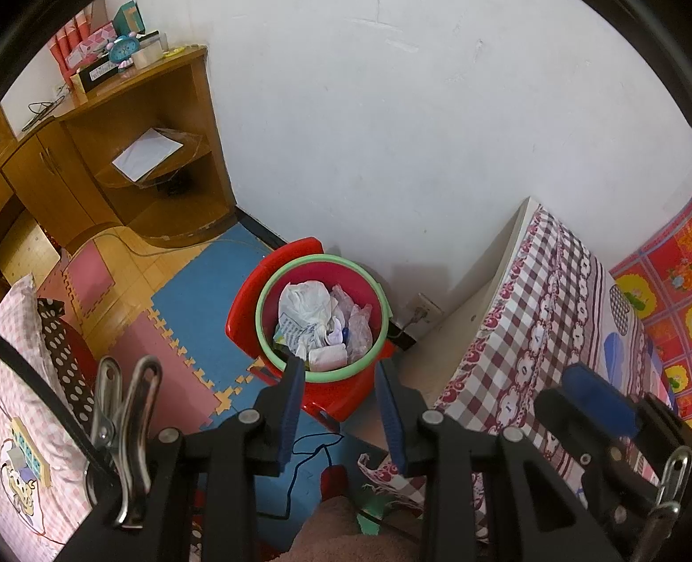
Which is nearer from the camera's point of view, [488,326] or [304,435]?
[488,326]

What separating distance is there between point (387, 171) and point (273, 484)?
96.5 cm

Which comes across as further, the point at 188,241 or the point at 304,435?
the point at 188,241

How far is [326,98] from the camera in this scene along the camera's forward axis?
0.425 meters

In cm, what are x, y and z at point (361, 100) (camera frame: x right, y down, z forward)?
(3.0, -30.9, 39.0)

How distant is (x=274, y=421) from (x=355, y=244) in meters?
0.661

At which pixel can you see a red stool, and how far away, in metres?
(247, 303), 0.491 metres

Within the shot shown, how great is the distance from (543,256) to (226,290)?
1.015 meters

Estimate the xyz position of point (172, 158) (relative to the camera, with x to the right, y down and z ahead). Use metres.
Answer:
(-0.575, -0.425, 0.711)

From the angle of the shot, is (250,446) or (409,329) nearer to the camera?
(250,446)

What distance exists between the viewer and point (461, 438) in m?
0.065

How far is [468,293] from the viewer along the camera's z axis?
0.559 metres

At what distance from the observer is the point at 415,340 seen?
0.849 metres

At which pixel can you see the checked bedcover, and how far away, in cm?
[548,329], 21.3 cm

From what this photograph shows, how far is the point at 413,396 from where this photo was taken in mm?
89

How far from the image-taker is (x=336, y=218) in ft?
2.264

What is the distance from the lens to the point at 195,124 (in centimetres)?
68.5

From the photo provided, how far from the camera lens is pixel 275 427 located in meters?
0.071

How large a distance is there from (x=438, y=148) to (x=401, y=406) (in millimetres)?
406

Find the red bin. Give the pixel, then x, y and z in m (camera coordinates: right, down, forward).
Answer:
[322,321], at (-0.045, 0.077, 0.519)
